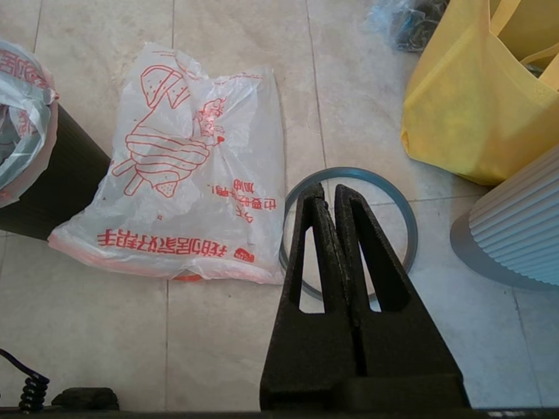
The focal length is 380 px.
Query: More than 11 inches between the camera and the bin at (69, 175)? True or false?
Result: True.
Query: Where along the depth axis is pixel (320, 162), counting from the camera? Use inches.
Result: ~28.9 inches.
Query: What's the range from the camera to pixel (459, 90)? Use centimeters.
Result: ~56.8 centimeters.
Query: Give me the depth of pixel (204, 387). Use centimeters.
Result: ~62.5 centimeters.
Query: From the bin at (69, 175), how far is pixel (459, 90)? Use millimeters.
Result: ~609 millimeters.
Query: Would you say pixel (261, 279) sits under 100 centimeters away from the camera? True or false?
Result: True.
